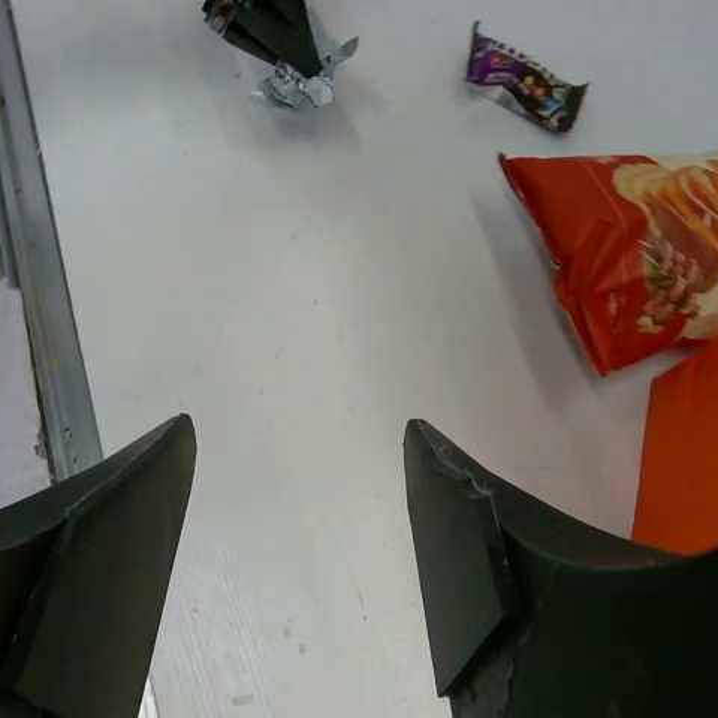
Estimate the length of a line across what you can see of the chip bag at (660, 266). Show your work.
Actual size ~ 13.4 cm
Edge pixels: (651, 158), (667, 346)
Size in pixels = sqrt((667 - 651)**2 + (346 - 158)**2) = 189 px
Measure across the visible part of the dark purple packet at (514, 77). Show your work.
Actual size ~ 11.1 cm
Edge pixels: (470, 52), (576, 113)
Size in pixels = sqrt((576 - 470)**2 + (113 - 52)**2) = 122 px
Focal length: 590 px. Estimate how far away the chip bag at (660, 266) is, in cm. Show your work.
Distance from the camera = focal length * actual size / size in pixels = 590 * 13.4 / 189 = 41.8 cm
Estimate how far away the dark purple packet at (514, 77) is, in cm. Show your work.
Distance from the camera = focal length * actual size / size in pixels = 590 * 11.1 / 122 = 53.7 cm
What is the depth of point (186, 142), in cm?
56.4
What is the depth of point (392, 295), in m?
0.495
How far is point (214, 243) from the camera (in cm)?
52.4
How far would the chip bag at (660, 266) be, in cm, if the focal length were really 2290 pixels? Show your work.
Distance from the camera = focal length * actual size / size in pixels = 2290 * 13.4 / 189 = 162.4 cm
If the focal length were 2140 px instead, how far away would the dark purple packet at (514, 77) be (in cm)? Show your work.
Distance from the camera = focal length * actual size / size in pixels = 2140 * 11.1 / 122 = 194.7 cm
